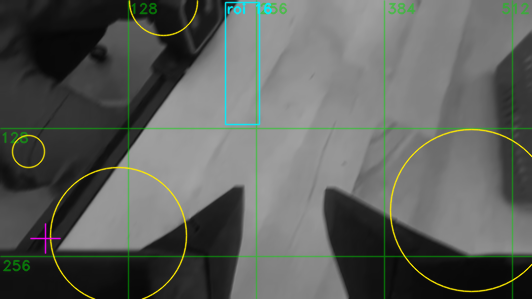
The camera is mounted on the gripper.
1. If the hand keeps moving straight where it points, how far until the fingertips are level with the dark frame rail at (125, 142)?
79 mm.
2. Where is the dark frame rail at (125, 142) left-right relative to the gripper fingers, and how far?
Left by 105 mm.
